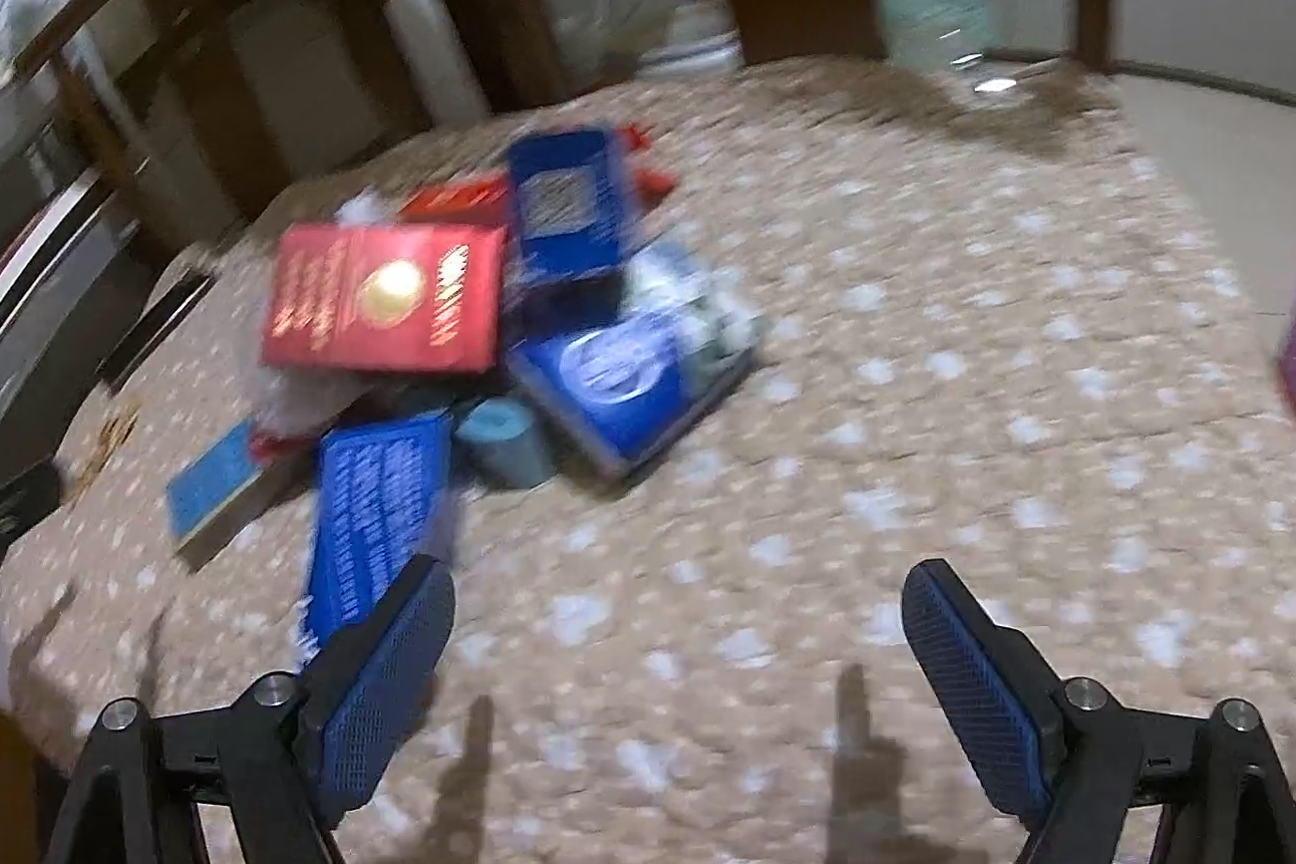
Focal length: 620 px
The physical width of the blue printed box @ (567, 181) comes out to 3.6cm.
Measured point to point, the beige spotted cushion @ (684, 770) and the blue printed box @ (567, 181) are 16.8cm apart.
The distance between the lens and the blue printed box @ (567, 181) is 17.2cm.
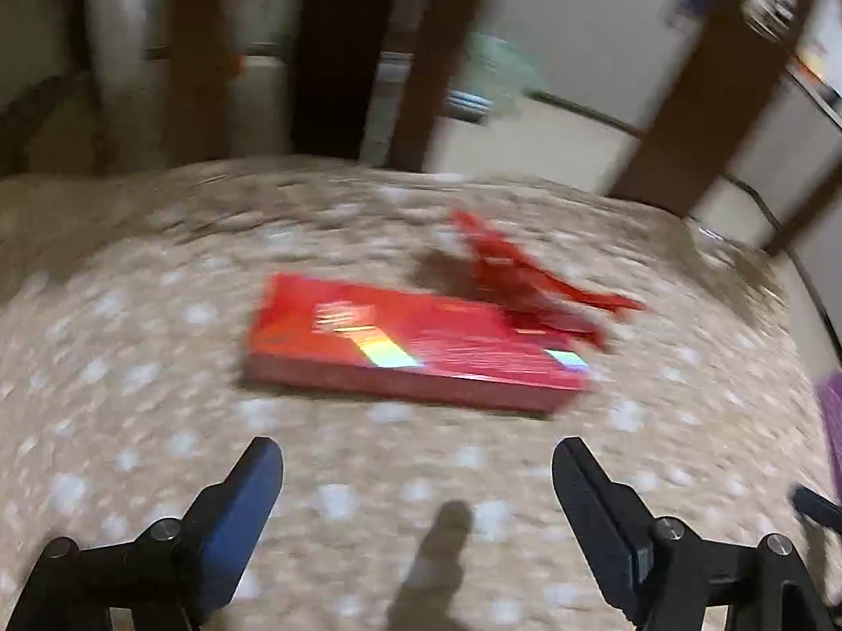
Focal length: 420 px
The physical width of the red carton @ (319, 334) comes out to 4.6cm.
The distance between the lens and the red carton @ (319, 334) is 15.9cm.
